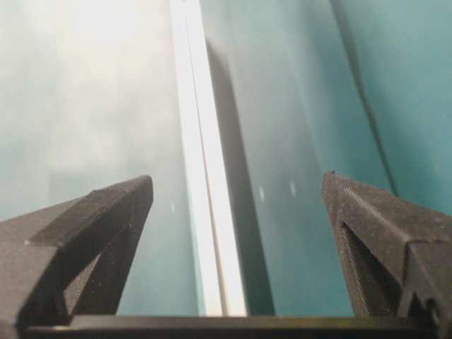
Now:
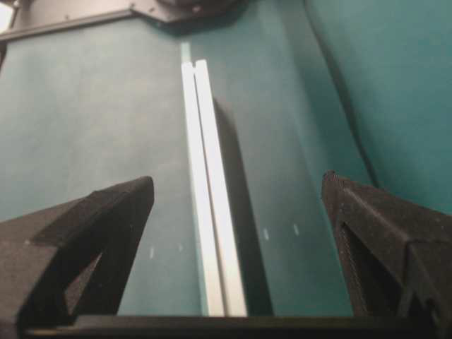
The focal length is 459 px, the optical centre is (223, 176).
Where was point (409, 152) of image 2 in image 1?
[414, 125]
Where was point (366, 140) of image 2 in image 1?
[370, 111]
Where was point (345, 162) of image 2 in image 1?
[348, 133]
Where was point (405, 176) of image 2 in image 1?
[409, 150]
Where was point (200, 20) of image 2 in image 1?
out of view
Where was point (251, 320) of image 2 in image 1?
on the gripper
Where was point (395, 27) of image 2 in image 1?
out of view
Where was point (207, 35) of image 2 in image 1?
out of view
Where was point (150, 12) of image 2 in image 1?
out of view
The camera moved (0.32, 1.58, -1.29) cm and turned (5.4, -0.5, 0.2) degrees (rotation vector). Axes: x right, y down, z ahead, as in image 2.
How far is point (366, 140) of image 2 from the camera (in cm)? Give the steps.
Same point in image 1: (370, 111)
Lens distortion: small
Corrected for the turn = (370, 111) rotated by (-5.4, 0.5, -0.2) degrees = (373, 154)
Disparity in y = 154 − 140 = 14 px
Pixels from centre = 154 − 176 = -22 px
Depth = (focal length × move down − pixels from centre × move ahead) ÷ disparity = (459 × 1.58 − (-22) × (-1.29)) ÷ 14 = (725.22 − 28.38) ÷ 14 = 696.84 ÷ 14 = 49.8 cm
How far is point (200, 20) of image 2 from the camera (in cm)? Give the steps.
Same point in image 1: out of view, so can't triangulate
Estimated depth ≈ 67.0 cm
